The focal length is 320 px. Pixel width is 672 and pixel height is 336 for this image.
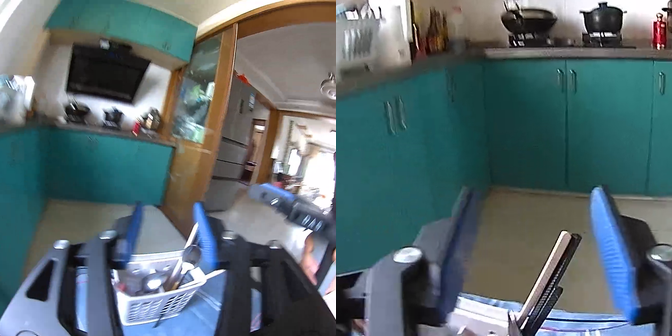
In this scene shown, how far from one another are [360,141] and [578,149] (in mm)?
1113

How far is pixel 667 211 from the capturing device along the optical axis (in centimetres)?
150.4

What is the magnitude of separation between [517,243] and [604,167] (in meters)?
0.613

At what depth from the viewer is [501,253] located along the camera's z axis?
1.358 m

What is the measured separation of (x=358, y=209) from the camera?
870mm

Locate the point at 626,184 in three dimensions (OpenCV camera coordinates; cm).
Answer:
(65.3, 10.3, 162.0)

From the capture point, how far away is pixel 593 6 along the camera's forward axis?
175.2 cm

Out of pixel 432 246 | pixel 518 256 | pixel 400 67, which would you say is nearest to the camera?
pixel 432 246

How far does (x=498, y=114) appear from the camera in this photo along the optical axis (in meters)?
1.687

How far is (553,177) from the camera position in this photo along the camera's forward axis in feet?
5.700

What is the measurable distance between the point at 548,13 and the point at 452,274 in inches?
69.89

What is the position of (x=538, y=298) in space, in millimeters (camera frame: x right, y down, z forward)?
(24, 103, 233)

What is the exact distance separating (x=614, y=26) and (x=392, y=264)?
1749mm

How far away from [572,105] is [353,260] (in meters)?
1.210

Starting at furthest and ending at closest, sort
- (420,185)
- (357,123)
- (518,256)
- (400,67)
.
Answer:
(518,256) > (420,185) > (400,67) > (357,123)

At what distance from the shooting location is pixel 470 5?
6.560ft

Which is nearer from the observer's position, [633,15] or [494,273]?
[494,273]

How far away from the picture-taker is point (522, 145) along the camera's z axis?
1715mm

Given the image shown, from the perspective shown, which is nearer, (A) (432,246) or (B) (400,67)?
(A) (432,246)

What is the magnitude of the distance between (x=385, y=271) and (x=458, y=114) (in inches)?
53.93

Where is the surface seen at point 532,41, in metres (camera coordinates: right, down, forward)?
(0.153, -0.705, 1.675)

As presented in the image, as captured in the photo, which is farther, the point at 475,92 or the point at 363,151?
the point at 475,92

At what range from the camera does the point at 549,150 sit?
66.00 inches
